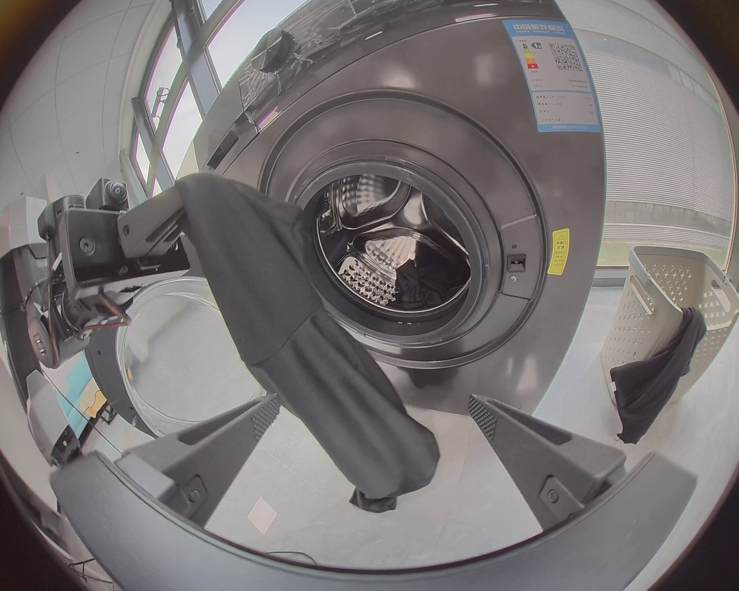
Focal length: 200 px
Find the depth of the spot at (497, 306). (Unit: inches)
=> 9.6 in, roughly.
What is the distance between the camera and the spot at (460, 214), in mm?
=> The spot at (460, 214) sits about 196 mm away.
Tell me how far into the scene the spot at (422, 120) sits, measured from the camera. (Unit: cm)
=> Somewhere near 15.1 cm.
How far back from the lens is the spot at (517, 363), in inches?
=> Estimated at 11.1 in.
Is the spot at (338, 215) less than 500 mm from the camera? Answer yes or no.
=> no
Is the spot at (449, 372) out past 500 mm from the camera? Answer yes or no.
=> no
